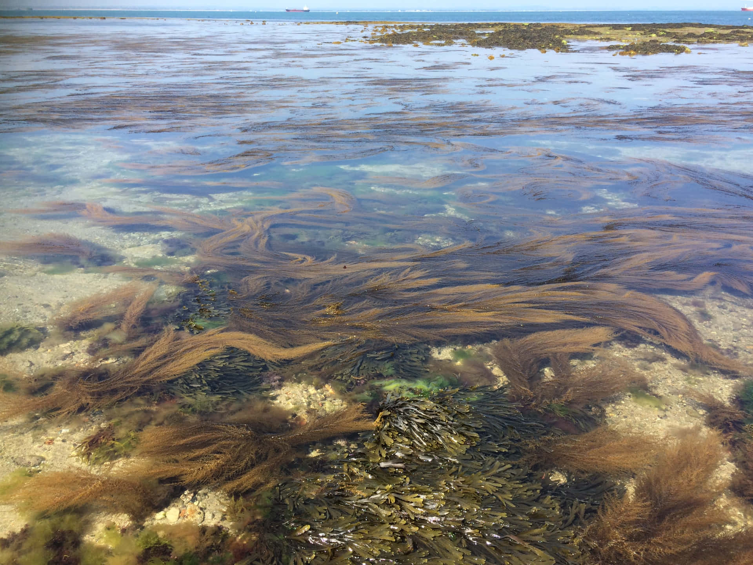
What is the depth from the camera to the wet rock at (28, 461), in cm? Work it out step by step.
Opposite edges: (12, 460), (45, 460)
Actual span parallel to the image plane ≈ 16.8 cm
Span in the image = 45 - 12 = 33 px
Focal length ≈ 500 px
Distance = focal length · actual span / span in the image = 500 · 16.8 / 33 = 254.5 cm
